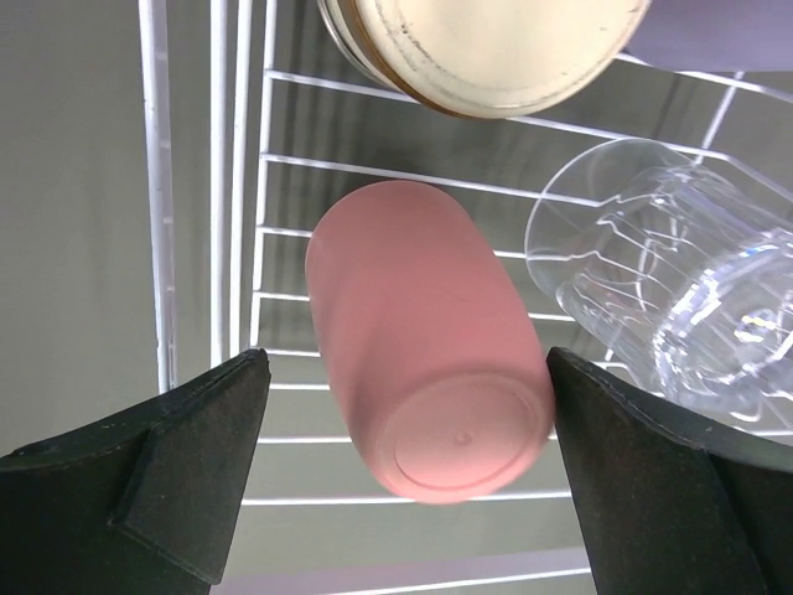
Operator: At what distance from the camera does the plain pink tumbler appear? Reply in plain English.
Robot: From the lens, the plain pink tumbler is about 11.5 cm away.
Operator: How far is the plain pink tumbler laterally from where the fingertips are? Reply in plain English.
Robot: The left/right displacement of the plain pink tumbler relative to the tool tip is 0.8 cm to the right.
